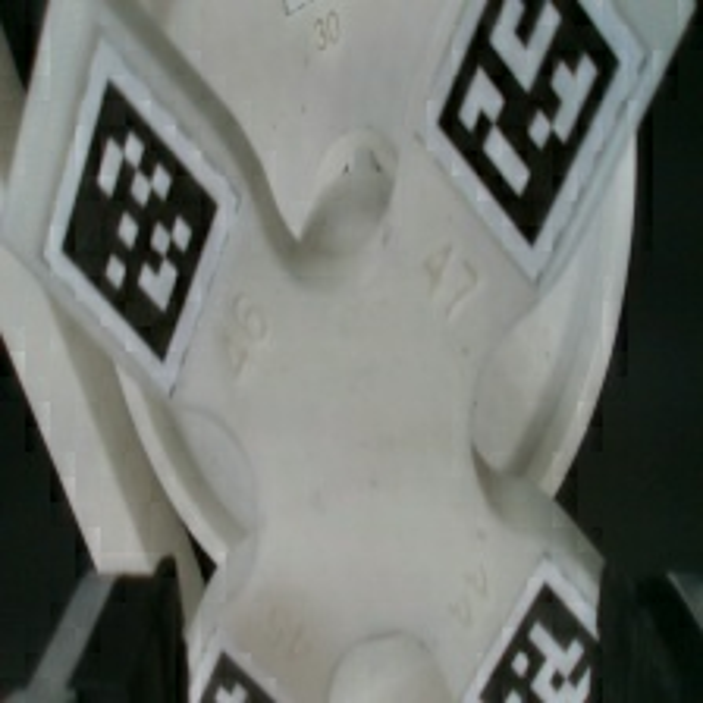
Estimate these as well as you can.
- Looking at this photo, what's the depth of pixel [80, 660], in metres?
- 0.065 m.
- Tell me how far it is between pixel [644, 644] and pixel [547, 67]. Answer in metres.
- 0.049 m.
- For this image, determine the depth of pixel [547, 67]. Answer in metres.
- 0.074 m.
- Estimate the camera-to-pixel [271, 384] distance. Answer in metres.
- 0.086 m.
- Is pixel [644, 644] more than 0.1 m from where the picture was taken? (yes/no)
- No.
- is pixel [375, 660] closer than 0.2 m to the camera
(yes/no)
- Yes.
